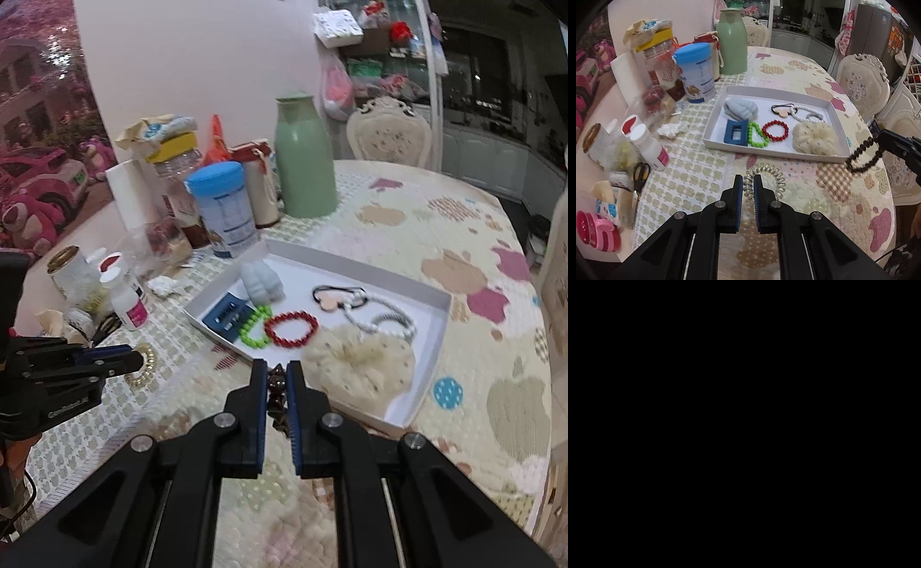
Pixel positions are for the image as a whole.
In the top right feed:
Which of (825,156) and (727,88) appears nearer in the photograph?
(825,156)

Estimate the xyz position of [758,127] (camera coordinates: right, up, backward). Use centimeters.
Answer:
(2.3, 3.9, -30.8)

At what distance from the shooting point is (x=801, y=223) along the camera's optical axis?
6.4cm

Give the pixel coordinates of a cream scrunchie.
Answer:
(815, 139)

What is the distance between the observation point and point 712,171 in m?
0.257

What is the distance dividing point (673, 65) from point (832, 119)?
509 millimetres

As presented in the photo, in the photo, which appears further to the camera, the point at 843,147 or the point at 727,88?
the point at 727,88

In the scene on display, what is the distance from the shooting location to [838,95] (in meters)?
0.443

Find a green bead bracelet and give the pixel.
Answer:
(757,135)

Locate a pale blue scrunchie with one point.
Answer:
[742,109]

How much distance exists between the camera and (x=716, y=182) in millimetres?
243

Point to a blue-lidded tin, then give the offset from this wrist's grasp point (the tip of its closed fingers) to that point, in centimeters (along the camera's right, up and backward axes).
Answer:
(697, 73), offset (-13.7, 22.4, -16.7)

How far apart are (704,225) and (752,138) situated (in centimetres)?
25.0

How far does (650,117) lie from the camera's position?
0.292 metres

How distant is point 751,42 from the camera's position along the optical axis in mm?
1137

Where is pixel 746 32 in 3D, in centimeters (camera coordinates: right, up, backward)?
(-0.9, 43.3, -37.8)

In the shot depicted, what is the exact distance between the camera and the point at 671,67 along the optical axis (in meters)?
0.298

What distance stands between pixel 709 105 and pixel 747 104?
0.132 m

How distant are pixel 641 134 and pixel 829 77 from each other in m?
0.803

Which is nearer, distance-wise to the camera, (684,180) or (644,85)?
(684,180)

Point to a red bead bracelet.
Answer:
(775, 130)

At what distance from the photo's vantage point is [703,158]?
0.272 metres

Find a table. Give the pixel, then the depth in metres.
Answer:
[806, 77], 0.504 metres
